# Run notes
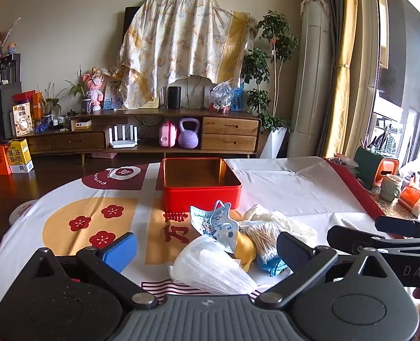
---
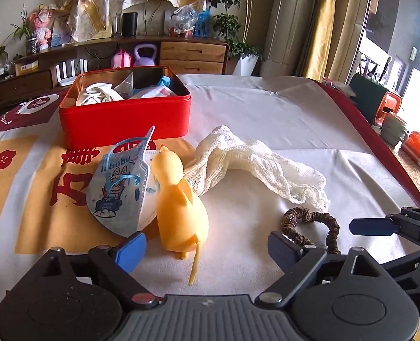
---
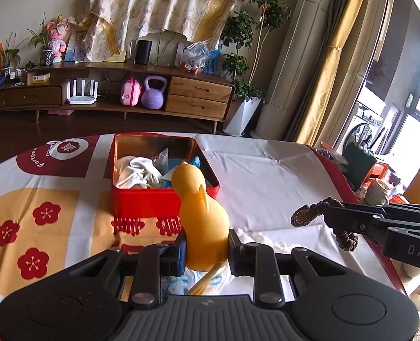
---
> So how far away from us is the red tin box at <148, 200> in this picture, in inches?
13
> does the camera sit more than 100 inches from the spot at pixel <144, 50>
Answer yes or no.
No.
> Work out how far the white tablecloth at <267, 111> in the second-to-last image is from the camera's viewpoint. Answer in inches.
17
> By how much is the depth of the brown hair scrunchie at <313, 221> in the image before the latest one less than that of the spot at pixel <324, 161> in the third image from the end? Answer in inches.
20
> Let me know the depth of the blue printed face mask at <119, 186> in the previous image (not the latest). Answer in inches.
8
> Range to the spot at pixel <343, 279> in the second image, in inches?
2
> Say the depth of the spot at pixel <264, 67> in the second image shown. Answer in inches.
68
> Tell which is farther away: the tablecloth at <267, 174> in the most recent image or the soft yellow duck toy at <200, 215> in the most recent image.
tablecloth
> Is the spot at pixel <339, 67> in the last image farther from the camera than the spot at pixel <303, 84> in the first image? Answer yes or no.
No.
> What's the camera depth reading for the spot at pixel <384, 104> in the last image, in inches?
69
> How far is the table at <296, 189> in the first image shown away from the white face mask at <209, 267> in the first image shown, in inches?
18
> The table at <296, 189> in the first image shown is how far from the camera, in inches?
25
